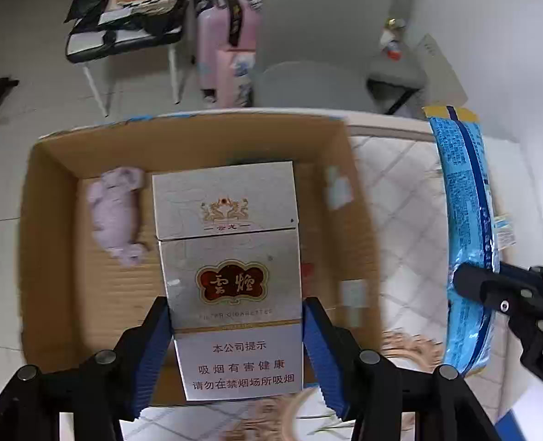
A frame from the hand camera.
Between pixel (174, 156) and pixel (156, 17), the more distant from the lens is pixel (156, 17).
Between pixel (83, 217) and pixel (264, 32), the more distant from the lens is pixel (264, 32).
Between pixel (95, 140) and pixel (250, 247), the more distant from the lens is pixel (95, 140).
